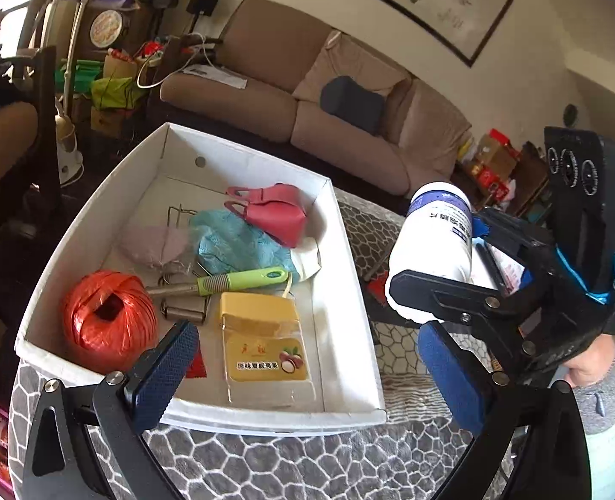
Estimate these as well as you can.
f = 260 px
Question: What's the distance from my viewpoint to the white bottle at (431, 248)? Answer in a sentence.
Answer: The camera is 13.2 cm from the white bottle at (431, 248).

Question: Which is closer: the surface at (365, 169), the surface at (220, 233)? Answer in a sentence.
Answer: It's the surface at (220, 233).

Question: Please give distance of the surface at (220, 233) from the white bottle at (431, 248). Tell me briefly.
Answer: approx 28.8 cm

Question: What's the range from the camera to the surface at (110, 308)? Answer in a sentence.
Answer: The camera is 16.9 cm from the surface at (110, 308).

Question: Please report the distance between the lens and the surface at (394, 230). Tell me briefly.
Answer: 68.9 cm, roughly.

